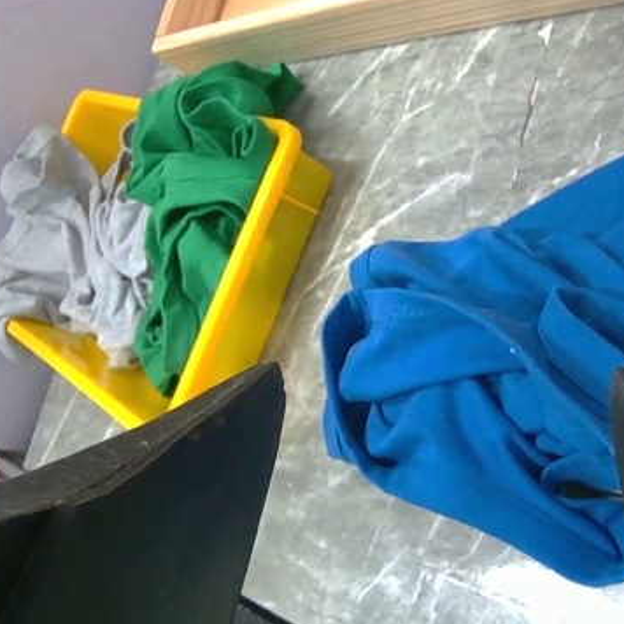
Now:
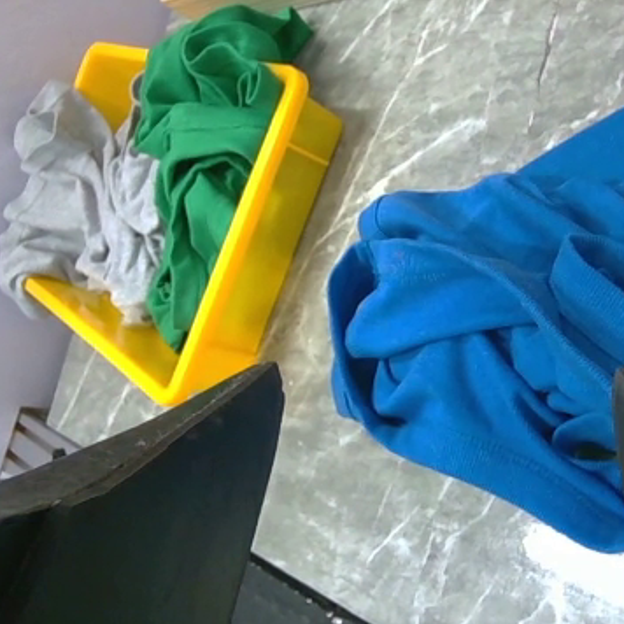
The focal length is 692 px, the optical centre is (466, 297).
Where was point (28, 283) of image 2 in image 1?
[11, 324]
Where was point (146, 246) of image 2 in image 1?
[133, 289]
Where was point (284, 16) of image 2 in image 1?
[276, 71]
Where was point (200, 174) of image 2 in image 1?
[194, 221]
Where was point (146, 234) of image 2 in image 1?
[133, 277]
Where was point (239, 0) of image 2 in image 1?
[232, 56]
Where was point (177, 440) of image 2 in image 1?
on the gripper
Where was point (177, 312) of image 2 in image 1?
[168, 355]
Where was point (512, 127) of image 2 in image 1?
[497, 181]
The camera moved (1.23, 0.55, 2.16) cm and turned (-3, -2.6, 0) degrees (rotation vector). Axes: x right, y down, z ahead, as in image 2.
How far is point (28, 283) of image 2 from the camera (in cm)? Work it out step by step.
In image 1: (11, 324)
Lens distortion: too large to triangulate
Estimated depth ≈ 63.9 cm
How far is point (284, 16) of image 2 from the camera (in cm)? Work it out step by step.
In image 1: (276, 71)
Lens distortion: small
Without the rotation = (276, 71) rotated by (3, 2.6, 0) degrees = (306, 33)
Shift in x = 306 - 284 = 22 px
Pixels from centre = 306 - 466 = -160 px
Depth = (focal length * move right - pixels from centre * move ahead) / shift = (692 * 1.23 - (-160) * 2.16) / 22 = (851.16 - (-345.6)) / 22 = 1196.76 / 22 = 54.4 cm
